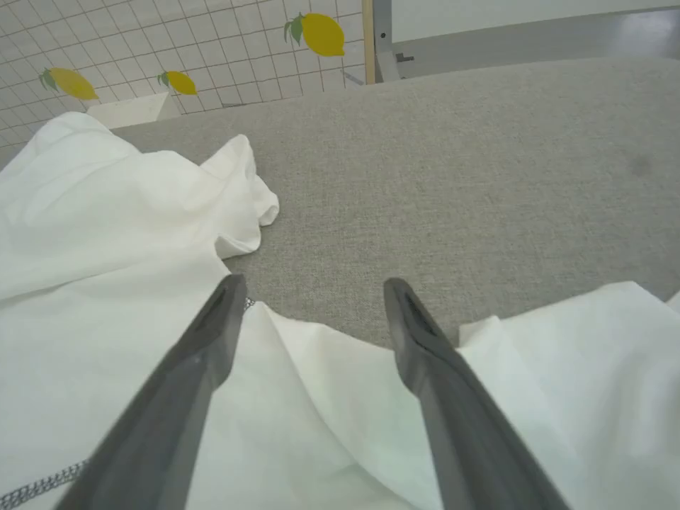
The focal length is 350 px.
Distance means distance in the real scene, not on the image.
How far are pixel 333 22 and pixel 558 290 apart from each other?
2.290 ft

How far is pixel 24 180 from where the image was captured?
236mm

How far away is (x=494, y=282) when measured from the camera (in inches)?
7.16

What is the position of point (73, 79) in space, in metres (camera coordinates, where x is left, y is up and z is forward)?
(0.617, 0.409, 0.732)

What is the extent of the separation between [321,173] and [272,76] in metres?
0.64

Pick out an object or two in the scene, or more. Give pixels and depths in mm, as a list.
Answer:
- garment (26, 283): 190 mm

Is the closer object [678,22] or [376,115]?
[376,115]

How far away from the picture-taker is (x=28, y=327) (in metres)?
0.18

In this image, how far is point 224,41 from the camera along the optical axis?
693 millimetres

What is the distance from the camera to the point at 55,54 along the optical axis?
0.68 metres

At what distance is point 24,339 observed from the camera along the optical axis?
0.581ft

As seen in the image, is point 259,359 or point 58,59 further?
point 58,59

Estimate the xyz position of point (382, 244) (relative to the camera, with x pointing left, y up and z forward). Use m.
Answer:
(-0.023, 0.006, 0.200)

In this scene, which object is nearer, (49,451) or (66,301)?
(49,451)

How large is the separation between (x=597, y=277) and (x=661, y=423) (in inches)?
2.74

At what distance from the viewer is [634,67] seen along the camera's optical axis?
0.966 feet

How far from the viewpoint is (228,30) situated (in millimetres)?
678

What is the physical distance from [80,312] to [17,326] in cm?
3.9
